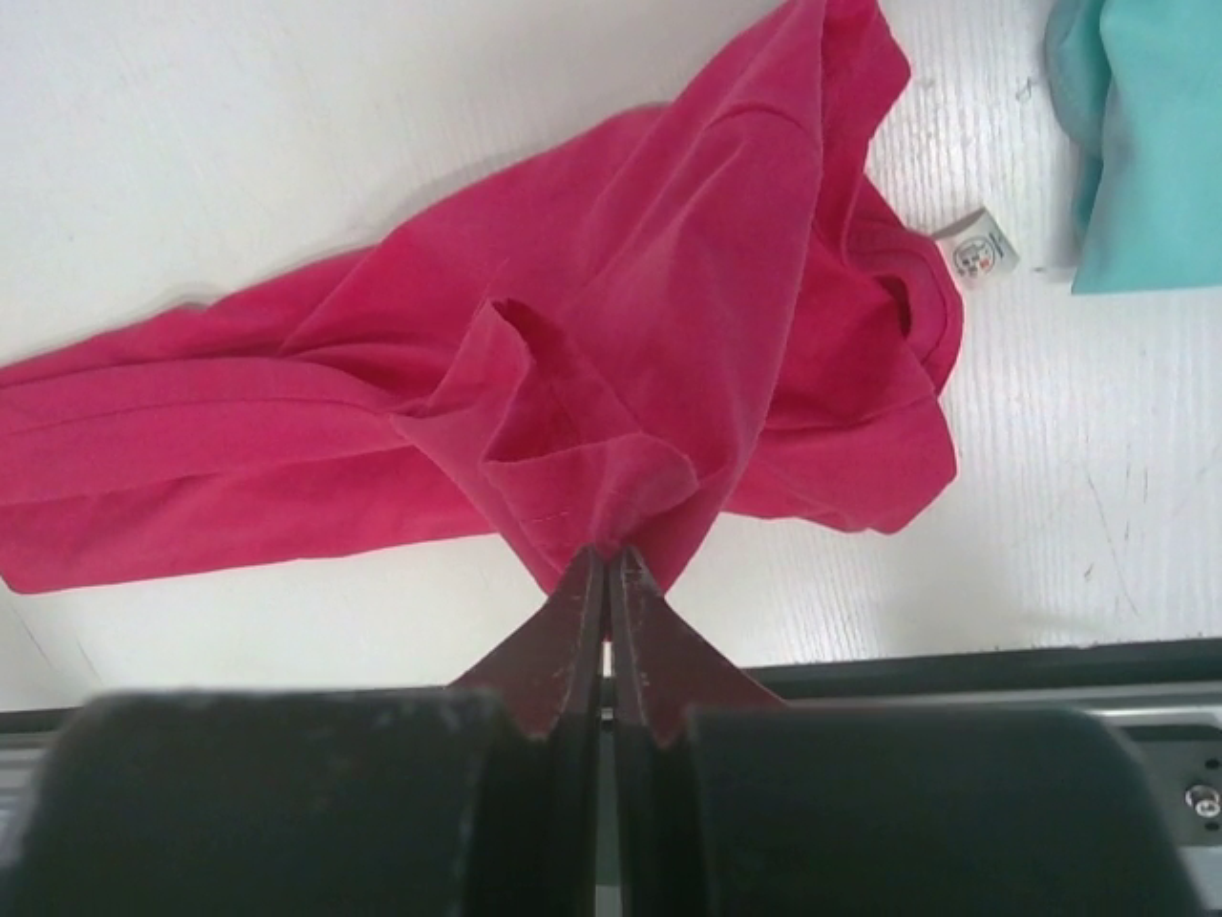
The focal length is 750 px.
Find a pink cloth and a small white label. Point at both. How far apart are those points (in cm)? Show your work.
Pink cloth: at (673, 323), depth ~ 20.2 cm
Small white label: at (974, 243), depth ~ 28.8 cm
Offset in the image plane ~ 13.4 cm
Depth offset = 28.8 - 20.2 = 8.6 cm
Total distance = sqrt(offset in the image plane**2 + depth offset**2) = sqrt(13.4**2 + 8.6**2) = 15.9 cm
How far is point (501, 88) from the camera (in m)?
0.309
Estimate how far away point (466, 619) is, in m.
0.434
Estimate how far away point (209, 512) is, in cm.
42.9
